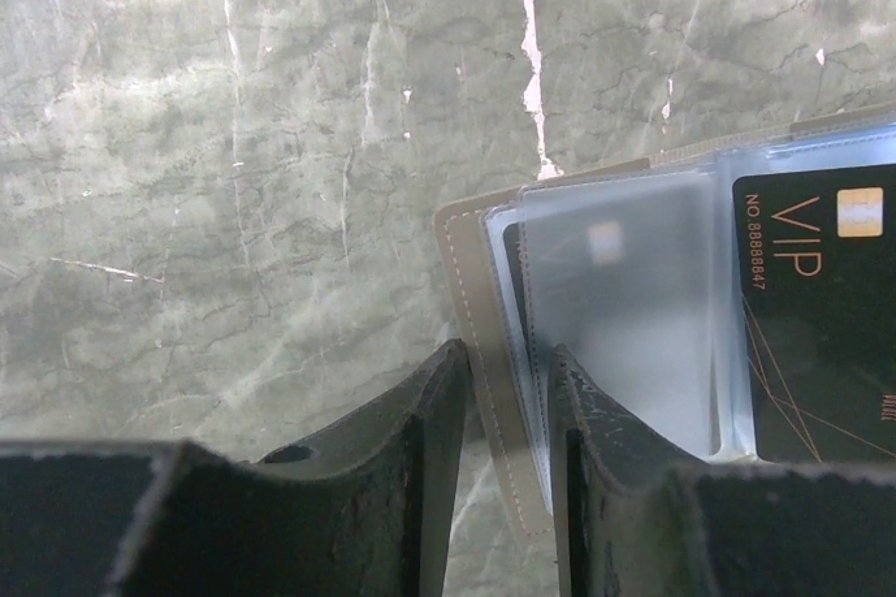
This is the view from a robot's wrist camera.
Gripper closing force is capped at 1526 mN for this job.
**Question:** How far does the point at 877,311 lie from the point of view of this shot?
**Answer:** about 12.7 cm

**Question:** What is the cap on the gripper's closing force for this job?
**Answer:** 1526 mN

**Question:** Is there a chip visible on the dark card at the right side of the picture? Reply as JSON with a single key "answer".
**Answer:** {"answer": "yes"}

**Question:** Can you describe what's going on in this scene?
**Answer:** Two dark gripper fingers reach in from the bottom toward the edge of an open taupe card holder with clear plastic sleeves. A black card with a chip and lettering sits in one of the sleeves. The holder lies on a grey-green, marble-like surface with pale veins and cracks.

